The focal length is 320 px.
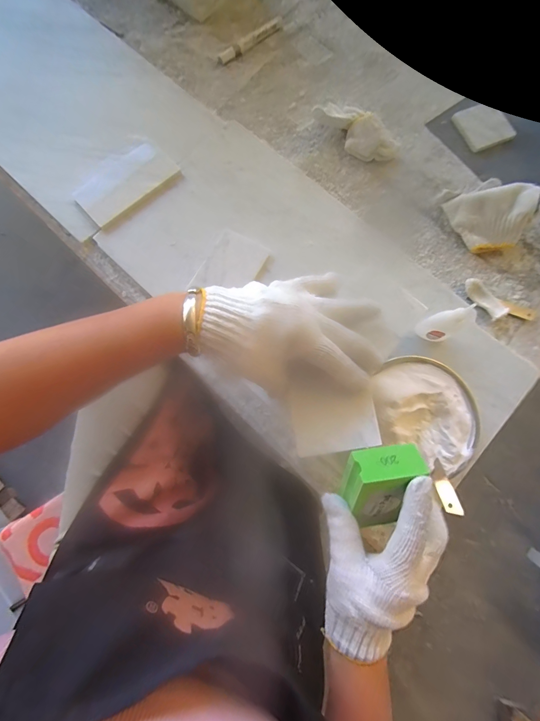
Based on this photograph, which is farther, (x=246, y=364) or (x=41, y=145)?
(x=41, y=145)

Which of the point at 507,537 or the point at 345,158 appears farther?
the point at 507,537

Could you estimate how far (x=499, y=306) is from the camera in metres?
0.45

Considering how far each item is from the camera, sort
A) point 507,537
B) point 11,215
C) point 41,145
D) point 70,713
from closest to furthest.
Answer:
1. point 70,713
2. point 41,145
3. point 507,537
4. point 11,215

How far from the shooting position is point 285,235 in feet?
1.60

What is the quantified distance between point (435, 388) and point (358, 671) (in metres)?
0.29

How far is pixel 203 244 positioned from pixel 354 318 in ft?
0.93

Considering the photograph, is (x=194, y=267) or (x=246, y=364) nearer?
(x=246, y=364)

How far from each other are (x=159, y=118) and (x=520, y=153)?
595 mm

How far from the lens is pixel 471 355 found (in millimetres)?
451

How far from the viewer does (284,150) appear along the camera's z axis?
0.53m

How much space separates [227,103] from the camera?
1.779 feet

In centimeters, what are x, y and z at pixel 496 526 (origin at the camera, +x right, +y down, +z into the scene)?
(85.5, 62.8, 121.9)

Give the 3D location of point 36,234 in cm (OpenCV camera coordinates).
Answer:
(-107.2, -57.7, 147.0)

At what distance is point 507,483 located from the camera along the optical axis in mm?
1245

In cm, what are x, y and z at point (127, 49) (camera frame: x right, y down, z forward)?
(-24.9, -54.3, 56.0)

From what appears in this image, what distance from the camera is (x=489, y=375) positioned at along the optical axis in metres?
0.45

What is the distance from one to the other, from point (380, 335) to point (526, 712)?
1.45 meters

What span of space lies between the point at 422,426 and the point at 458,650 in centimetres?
132.0

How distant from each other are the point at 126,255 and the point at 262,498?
0.43 meters

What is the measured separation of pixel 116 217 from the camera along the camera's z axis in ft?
1.60

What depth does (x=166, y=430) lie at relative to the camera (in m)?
0.46

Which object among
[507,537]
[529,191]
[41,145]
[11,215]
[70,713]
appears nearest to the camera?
[70,713]
